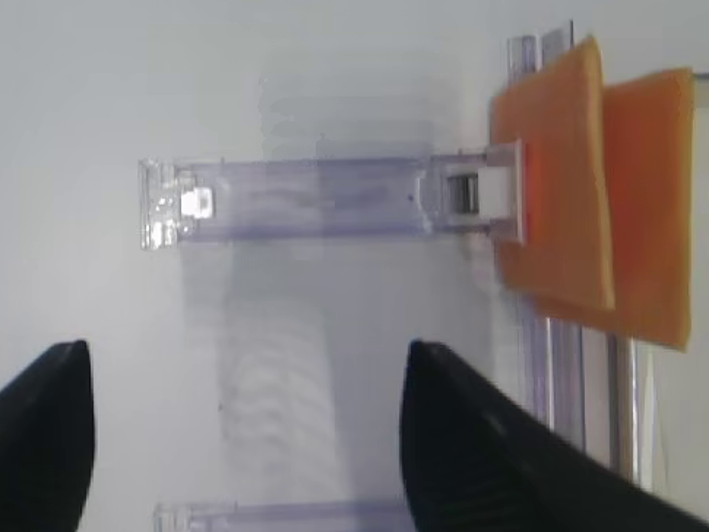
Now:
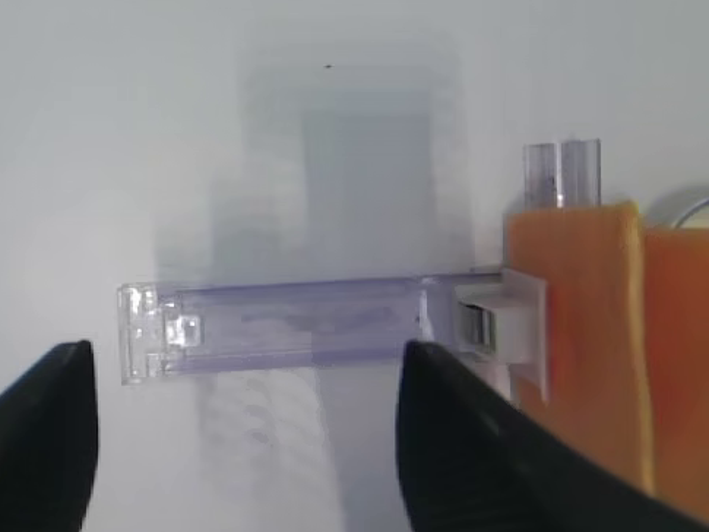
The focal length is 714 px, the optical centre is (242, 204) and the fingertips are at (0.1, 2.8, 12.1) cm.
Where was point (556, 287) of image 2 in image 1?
[530, 144]
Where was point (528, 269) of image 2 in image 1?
[508, 138]
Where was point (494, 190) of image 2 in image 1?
[480, 84]
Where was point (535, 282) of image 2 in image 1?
[513, 145]
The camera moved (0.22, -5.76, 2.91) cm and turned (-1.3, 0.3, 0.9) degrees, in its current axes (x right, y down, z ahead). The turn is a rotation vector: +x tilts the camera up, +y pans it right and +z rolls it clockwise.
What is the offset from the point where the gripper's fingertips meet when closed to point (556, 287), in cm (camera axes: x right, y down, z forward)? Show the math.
Same point in image 1: (530, 144)
Lens distortion: small
Corrected for the turn = (530, 144) rotated by (1.3, -0.3, -0.9) degrees = (525, 123)
Disparity in y = 123 - 287 = -164 px
Pixels from centre = 123 - 204 = -81 px
Depth = (focal length * move down - pixels from centre * move ahead) / disparity = (714 * (-5.76) - (-81) * 2.91) / (-164) = (-4112.64 - (-235.71)) / (-164) = -3876.93 / (-164) = 23.6 cm
Right of the camera = (x - centre x) * depth / focal length = (556 - 242) * 23.6 / 714 = 10.4 cm
Down from the camera = (y - centre y) * depth / focal length = (287 - 204) * 23.6 / 714 = 2.7 cm
Offset = (right, down, depth) - fingertips = (10.4, 2.7, 23.6) - (0.1, 2.8, 12.1) = (10.3, -0.1, 11.5) cm
Would the fingertips close on that exact spot? no
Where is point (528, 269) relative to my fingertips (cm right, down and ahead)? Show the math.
Same point in image 1: (508, 138)
Lens distortion: small
Corrected for the turn = (508, 138) rotated by (1.3, -0.3, -0.9) degrees = (503, 118)
Disparity in y = 118 - 269 = -151 px
Pixels from centre = 118 - 204 = -86 px
Depth = (focal length * move down - pixels from centre * move ahead) / disparity = (714 * (-5.76) - (-86) * 2.91) / (-151) = (-4112.64 - (-250.26)) / (-151) = -3862.38 / (-151) = 25.6 cm
Right of the camera = (x - centre x) * depth / focal length = (528 - 242) * 25.6 / 714 = 10.3 cm
Down from the camera = (y - centre y) * depth / focal length = (269 - 204) * 25.6 / 714 = 2.3 cm
Offset = (right, down, depth) - fingertips = (10.3, 2.3, 25.6) - (0.1, 2.8, 12.1) = (10.2, -0.5, 13.5) cm
Would the fingertips close on that exact spot? no
